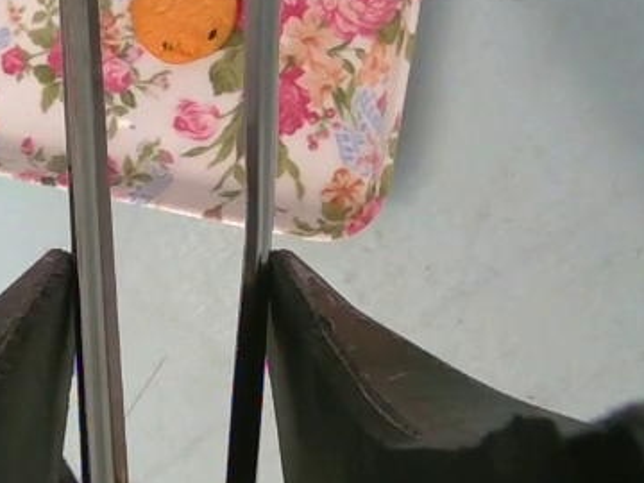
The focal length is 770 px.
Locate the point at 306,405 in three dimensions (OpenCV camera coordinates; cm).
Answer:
(-0.3, 2.2, 10.6)

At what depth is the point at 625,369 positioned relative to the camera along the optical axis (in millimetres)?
277

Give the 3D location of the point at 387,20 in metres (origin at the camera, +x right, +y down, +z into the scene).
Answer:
(0.022, -0.077, 0.273)

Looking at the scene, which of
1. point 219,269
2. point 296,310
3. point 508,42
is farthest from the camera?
point 219,269

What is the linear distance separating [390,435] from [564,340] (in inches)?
8.79

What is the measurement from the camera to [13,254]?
33.3 cm

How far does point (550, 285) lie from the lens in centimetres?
27.8

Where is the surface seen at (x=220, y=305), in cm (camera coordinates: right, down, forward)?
(-4.1, 2.5, 31.0)

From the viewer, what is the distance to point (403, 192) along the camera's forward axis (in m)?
0.28

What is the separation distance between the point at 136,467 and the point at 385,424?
0.937 ft

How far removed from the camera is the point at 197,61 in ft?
0.96

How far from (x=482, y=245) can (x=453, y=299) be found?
0.071 ft

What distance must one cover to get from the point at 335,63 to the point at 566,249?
0.10 m

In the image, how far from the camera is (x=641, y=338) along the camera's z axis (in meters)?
0.28

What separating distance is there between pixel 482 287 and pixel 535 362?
0.099ft

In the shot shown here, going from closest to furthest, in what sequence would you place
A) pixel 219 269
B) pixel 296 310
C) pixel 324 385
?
pixel 324 385 → pixel 296 310 → pixel 219 269

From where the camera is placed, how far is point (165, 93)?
0.30m

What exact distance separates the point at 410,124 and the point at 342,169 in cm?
2.9

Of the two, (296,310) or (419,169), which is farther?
(419,169)

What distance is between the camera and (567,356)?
0.28m

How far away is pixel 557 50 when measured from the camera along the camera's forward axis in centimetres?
26.5

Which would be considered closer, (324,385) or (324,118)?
(324,385)
